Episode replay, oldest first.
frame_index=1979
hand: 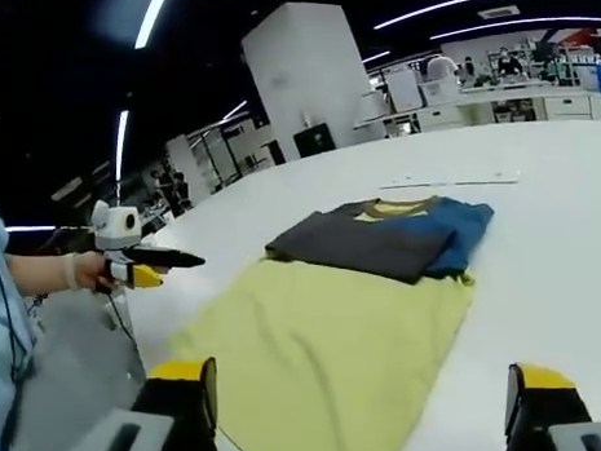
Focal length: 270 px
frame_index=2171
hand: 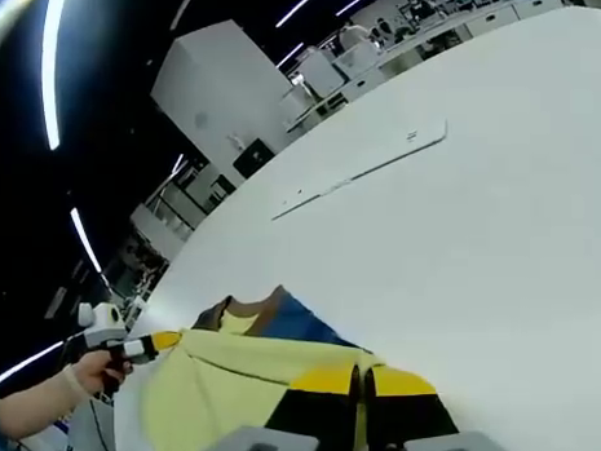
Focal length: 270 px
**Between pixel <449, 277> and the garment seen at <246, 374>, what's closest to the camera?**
pixel <449, 277>

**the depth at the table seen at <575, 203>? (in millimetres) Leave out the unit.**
79

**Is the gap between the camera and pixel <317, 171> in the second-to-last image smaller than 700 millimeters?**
no

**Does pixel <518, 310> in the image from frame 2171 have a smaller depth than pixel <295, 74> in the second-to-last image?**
yes

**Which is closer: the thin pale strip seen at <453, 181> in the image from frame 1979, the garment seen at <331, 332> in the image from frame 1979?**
garment

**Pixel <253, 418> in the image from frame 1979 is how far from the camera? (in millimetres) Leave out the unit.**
192

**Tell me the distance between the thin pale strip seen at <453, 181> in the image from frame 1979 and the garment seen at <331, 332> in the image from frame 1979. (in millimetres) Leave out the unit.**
372

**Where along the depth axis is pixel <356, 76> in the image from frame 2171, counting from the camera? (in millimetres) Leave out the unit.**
1928

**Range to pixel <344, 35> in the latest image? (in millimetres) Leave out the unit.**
3320

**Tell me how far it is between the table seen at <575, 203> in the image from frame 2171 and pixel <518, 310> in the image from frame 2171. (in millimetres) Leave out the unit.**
64

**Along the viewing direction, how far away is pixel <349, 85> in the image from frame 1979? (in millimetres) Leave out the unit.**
2906

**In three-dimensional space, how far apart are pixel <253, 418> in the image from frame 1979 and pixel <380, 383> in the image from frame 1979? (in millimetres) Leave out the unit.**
116

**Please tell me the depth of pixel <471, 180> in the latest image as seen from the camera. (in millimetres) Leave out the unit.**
154

